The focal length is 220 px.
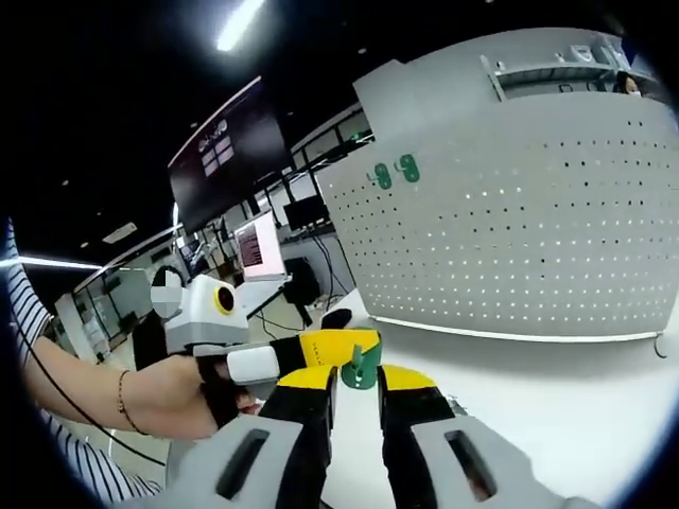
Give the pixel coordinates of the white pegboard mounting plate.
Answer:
(509, 212)

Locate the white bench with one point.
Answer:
(552,392)

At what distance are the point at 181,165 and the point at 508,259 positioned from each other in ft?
3.47

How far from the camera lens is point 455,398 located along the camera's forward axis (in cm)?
25.6

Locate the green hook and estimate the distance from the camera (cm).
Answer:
(359, 365), 12.6 cm

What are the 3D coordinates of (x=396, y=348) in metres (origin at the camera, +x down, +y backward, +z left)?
(0.177, -0.422, -0.088)

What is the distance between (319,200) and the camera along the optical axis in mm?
3105

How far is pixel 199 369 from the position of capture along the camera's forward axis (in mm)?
119

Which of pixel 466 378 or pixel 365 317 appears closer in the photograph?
pixel 466 378

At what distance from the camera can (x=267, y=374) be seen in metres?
0.11

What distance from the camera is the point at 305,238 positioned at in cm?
264.8

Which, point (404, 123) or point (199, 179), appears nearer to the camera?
point (199, 179)

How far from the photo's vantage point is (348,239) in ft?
1.57

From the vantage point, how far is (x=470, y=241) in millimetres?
301

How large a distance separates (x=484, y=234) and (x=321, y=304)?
2.29 m

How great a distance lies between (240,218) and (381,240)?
494.2 cm

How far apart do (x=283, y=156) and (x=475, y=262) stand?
0.53 m

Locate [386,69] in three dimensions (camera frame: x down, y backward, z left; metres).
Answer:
(-2.546, -2.155, -0.457)

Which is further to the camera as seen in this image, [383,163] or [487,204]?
[383,163]

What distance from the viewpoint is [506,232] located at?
10.11 inches
